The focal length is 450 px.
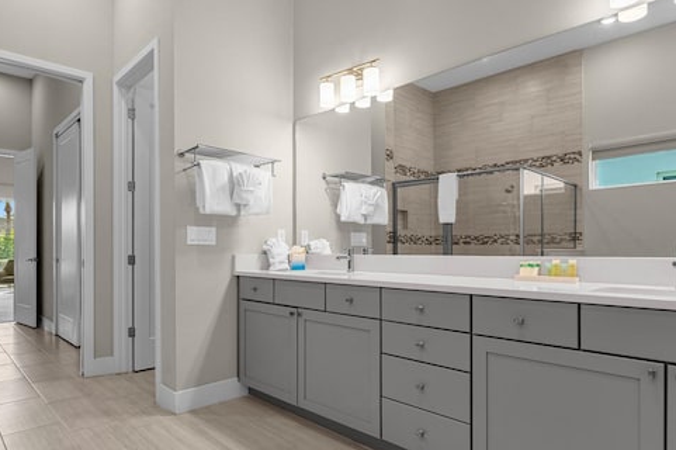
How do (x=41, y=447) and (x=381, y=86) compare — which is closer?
(x=41, y=447)

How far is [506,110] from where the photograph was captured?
2318 mm

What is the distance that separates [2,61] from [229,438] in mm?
2941

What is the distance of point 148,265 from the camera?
3453mm

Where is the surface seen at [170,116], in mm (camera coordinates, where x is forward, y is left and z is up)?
(2674, 1016, 656)

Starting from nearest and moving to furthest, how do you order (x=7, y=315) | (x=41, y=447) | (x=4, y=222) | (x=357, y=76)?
(x=41, y=447) → (x=357, y=76) → (x=7, y=315) → (x=4, y=222)

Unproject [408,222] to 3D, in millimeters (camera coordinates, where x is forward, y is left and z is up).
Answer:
(2634, -395, 7)

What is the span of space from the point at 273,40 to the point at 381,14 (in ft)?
2.70

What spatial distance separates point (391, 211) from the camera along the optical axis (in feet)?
8.89

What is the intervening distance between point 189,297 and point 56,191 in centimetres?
291

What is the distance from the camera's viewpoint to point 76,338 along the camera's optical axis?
3.99 metres

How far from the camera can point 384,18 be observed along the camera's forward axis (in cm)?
286

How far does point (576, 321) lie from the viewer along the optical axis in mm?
1506

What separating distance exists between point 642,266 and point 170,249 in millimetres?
2331

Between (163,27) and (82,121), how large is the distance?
3.63 feet

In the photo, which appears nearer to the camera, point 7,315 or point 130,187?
point 130,187

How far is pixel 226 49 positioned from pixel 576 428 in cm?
275

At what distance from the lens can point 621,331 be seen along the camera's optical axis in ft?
4.67

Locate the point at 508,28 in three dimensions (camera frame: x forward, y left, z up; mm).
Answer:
(2337, -813, 944)

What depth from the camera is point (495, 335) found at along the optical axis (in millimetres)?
1675

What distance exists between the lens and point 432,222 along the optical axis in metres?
2.53

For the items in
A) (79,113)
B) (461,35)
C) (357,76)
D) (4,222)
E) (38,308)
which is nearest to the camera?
(461,35)

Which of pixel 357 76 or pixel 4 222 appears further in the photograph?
pixel 4 222
